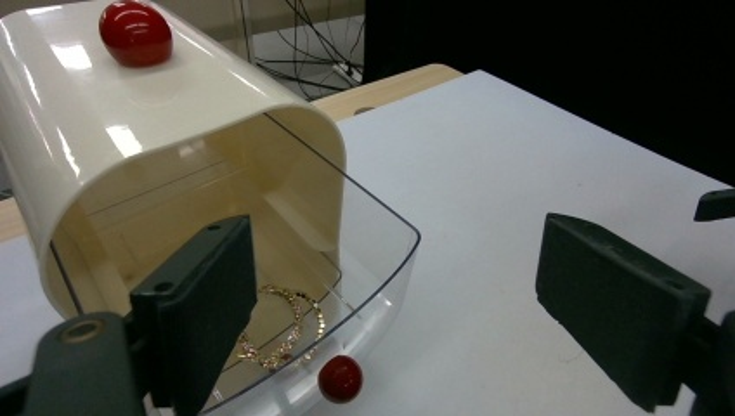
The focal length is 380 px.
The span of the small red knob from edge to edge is 1.6 centimetres.
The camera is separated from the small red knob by 13.8 centimetres.
